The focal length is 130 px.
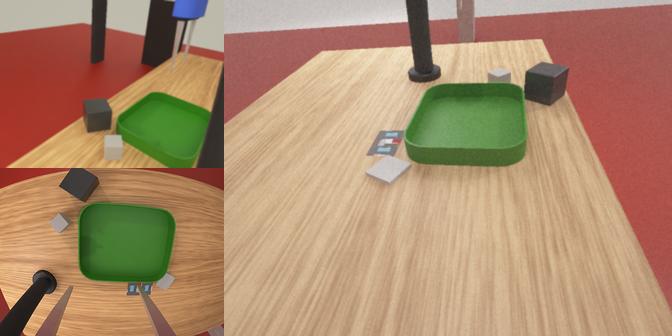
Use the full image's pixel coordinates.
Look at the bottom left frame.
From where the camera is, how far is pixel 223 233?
34.9 cm

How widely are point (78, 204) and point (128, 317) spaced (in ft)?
1.433

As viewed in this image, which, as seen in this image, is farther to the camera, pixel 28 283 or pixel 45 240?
pixel 28 283

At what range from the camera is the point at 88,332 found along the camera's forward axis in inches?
18.63

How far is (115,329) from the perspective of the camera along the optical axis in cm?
46.6

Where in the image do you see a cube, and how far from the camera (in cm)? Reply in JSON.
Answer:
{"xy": [60, 222], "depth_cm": 29.0}

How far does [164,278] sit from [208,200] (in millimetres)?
309

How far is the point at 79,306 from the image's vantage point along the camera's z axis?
16.57 inches

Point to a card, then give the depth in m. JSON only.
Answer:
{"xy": [134, 289], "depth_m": 0.401}

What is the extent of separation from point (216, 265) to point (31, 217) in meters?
0.702

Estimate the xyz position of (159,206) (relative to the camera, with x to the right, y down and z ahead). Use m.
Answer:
(0.135, -0.126, 0.322)

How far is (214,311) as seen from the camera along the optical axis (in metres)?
0.483

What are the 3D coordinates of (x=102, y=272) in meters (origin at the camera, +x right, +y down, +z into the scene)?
(-0.029, 0.062, 0.375)

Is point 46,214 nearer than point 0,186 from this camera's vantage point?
Yes

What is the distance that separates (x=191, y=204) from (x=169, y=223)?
106mm

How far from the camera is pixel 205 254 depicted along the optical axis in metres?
0.372

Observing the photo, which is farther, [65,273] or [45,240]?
[65,273]

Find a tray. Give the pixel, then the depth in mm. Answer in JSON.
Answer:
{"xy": [124, 242], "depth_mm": 348}

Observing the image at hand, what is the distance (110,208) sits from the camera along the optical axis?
318mm

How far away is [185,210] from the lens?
0.325 m

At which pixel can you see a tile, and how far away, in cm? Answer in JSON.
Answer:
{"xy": [165, 281], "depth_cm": 38.8}
